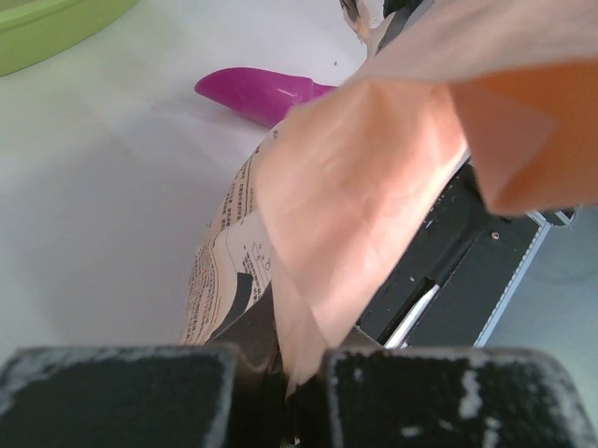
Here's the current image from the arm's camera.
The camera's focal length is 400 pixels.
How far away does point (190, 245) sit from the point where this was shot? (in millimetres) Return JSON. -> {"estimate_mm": 346}
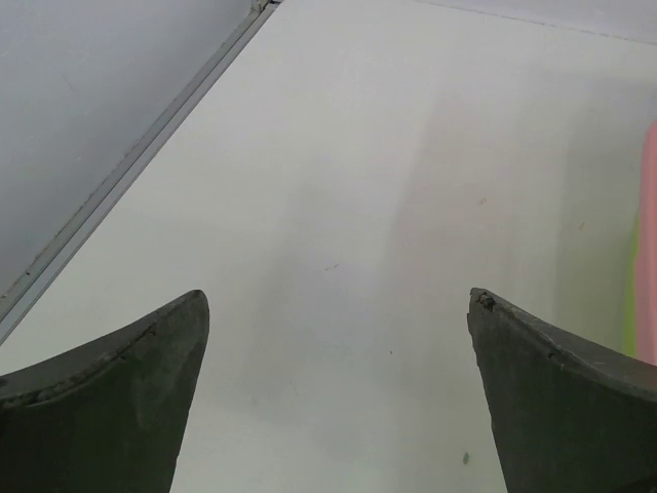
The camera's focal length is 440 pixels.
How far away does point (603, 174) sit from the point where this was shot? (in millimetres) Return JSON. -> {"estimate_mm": 321}
